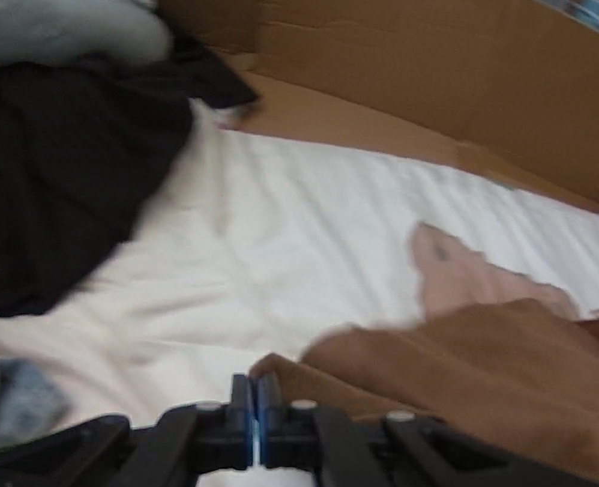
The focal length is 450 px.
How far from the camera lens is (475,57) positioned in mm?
499

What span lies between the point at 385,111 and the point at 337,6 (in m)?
0.160

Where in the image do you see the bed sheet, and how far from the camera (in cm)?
(284, 229), 38.3 cm

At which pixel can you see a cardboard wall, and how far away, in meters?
(463,54), 0.501 meters

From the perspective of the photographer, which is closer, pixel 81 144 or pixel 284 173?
pixel 81 144

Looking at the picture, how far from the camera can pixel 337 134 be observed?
20.25 inches

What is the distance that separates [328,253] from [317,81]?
0.320 m

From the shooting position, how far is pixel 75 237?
1.009 feet

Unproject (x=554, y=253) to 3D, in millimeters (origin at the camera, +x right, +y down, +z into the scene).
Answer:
(269, 6, 415)

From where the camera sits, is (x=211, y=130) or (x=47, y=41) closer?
(x=47, y=41)

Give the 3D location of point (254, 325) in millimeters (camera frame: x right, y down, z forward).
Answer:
(-33, 59, 321)

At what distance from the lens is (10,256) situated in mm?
293

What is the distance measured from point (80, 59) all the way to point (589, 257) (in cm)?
54.2

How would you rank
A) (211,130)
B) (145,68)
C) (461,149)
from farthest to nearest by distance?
(461,149) → (211,130) → (145,68)

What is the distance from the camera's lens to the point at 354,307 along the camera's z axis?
0.343 m

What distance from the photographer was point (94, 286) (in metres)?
0.310

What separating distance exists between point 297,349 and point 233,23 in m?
0.455

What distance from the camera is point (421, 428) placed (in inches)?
3.61

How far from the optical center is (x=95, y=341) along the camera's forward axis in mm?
281
